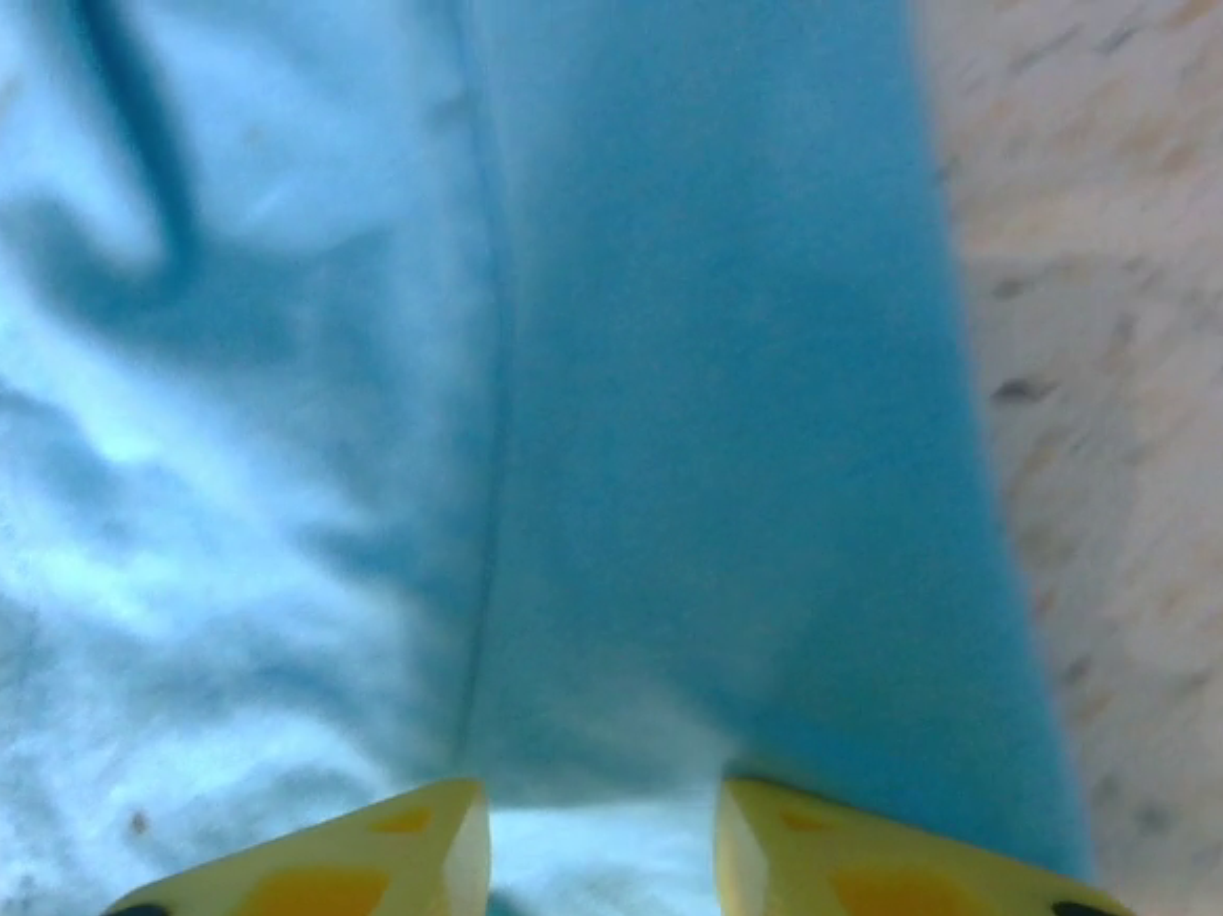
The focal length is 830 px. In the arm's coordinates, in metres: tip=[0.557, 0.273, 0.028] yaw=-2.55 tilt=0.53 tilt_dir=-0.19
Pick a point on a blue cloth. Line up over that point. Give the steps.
Blue cloth: pixel (433, 387)
Where the gripper would land: (631, 784)
Error right in the image ≈ -0.026 m
Error up in the image ≈ 0.050 m
Image right, in the arm's axes = (cos(yaw), sin(yaw)) = (cos(-2.55), sin(-2.55)) = (-0.830, -0.558)
Image up, in the arm's axes = (-sin(yaw), cos(yaw)) = (0.558, -0.830)
Move = error right * image right + error up * image up = -0.026 * (-0.830, -0.558) + 0.050 * (0.558, -0.830) = (0.049, -0.027) m
New position = tip + move = (0.557, 0.273) + (0.049, -0.027) = (0.606, 0.246) m
Distance to move = sqrt(0.049^2 + (-0.027)^2) = 0.056 m
Lined up to begin with (within 0.02 m)? 0.056 >= 0.02, so no
